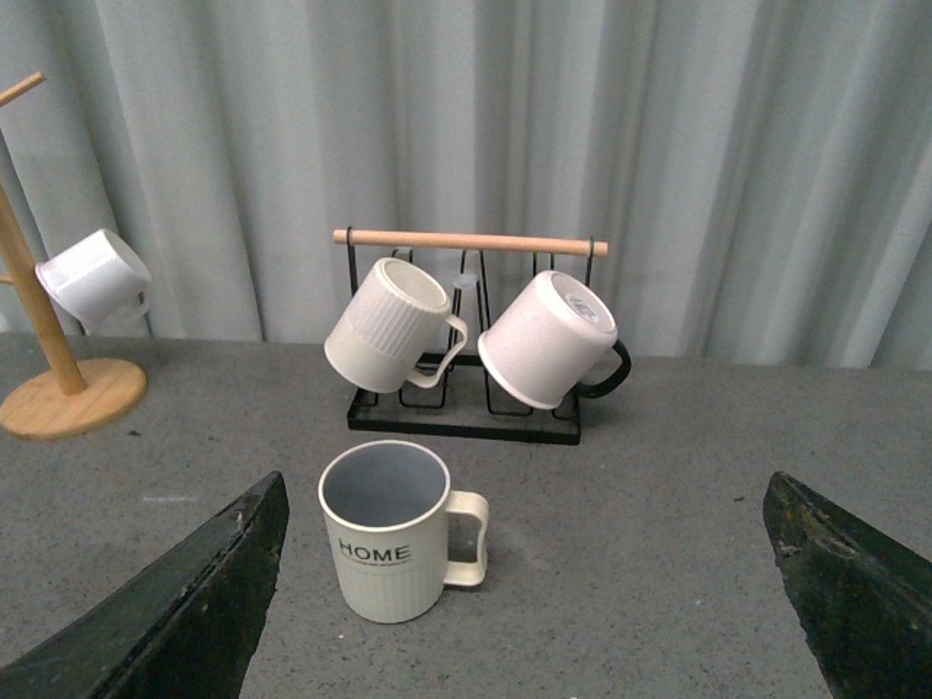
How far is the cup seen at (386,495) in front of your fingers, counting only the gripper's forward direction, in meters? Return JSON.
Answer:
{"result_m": 0.244}
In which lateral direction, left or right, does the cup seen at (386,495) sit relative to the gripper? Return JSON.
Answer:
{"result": "left"}
